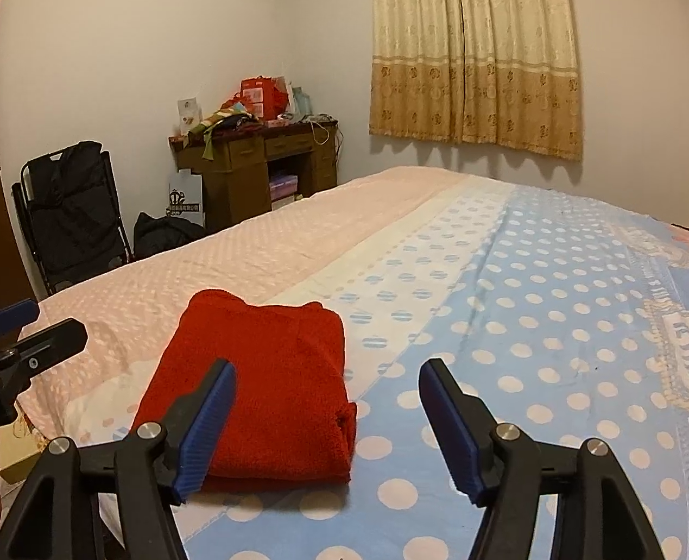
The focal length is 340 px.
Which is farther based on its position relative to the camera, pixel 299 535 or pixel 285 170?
pixel 285 170

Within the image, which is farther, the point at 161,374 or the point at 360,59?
the point at 360,59

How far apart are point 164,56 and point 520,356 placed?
7.858ft

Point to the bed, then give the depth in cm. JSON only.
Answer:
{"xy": [539, 282], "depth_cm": 52.9}

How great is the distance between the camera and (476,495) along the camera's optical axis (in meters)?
0.063

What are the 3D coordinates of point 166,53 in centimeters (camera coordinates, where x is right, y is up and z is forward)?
(-114.0, 148.3, 157.3)

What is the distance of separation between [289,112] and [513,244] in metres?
2.254

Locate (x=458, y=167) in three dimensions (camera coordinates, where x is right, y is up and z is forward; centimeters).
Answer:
(80.6, 78.6, 215.3)

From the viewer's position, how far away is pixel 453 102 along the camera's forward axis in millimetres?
1912

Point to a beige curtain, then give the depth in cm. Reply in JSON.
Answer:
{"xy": [475, 32], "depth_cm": 158.7}

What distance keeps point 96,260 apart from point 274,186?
1.222 m

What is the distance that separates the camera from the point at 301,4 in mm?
2129

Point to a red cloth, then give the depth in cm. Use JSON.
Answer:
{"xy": [267, 391], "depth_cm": 24.1}

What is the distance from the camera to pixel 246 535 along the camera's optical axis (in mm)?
176

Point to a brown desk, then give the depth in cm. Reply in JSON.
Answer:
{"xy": [263, 163], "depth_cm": 190.9}

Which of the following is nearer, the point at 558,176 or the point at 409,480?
the point at 409,480

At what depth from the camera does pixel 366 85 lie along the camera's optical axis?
2.222 metres

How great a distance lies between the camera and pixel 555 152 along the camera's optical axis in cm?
168.8

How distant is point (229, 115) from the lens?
170.1 centimetres

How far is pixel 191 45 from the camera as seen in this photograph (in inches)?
67.00

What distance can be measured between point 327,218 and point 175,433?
0.772m
